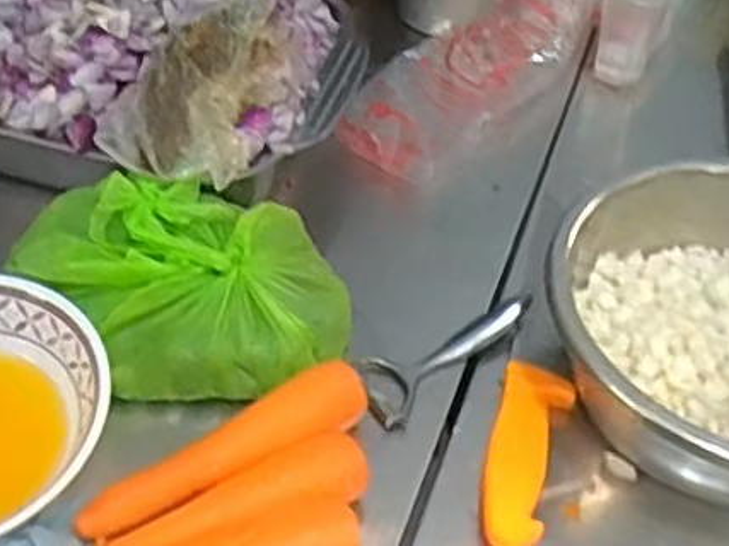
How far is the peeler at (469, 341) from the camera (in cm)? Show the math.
Opposite edges: (356, 370), (531, 298)
Real size ≈ 13.1 cm
Size in pixels = √((531 − 356)² + (370 − 298)²) = 189 px
Focal length ≈ 1000 px
Distance = focal length × real size ÷ size in pixels = 1000 × 13.1 ÷ 189 = 69.3 cm
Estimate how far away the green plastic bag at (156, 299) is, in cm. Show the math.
Opposite edges: (7, 271), (333, 271)
Real size ≈ 22.1 cm
Size in pixels = 333 − 7 = 326 px
Distance = focal length × real size ÷ size in pixels = 1000 × 22.1 ÷ 326 = 67.8 cm
